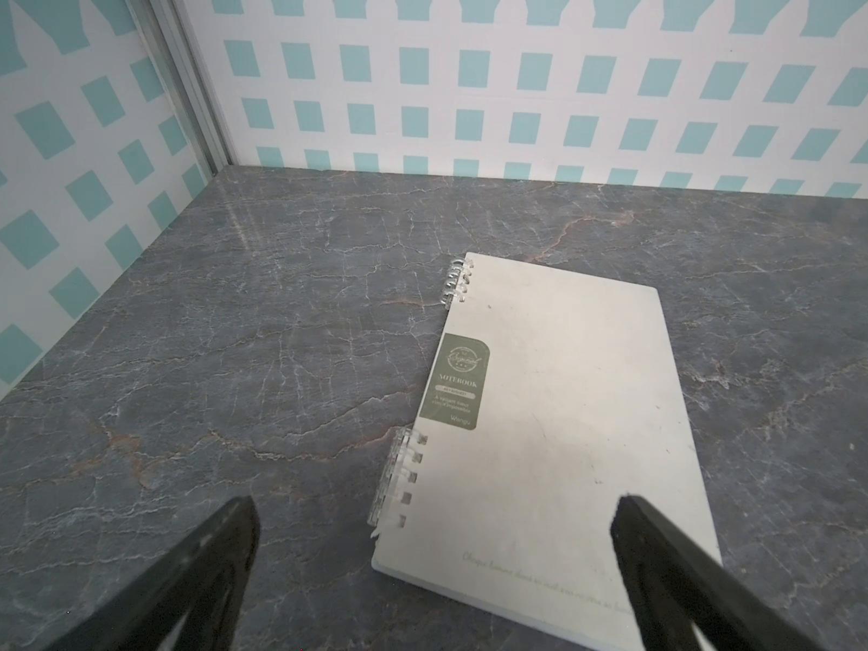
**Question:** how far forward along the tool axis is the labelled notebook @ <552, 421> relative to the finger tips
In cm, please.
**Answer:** Still 9.8 cm.

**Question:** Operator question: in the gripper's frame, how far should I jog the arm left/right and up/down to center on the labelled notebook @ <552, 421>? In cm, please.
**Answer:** The gripper should go 7.0 cm right and 5.7 cm down.

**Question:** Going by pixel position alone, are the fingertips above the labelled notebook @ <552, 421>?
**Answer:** No.

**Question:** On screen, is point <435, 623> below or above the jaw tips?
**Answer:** In the photo, point <435, 623> is below the jaw tips.

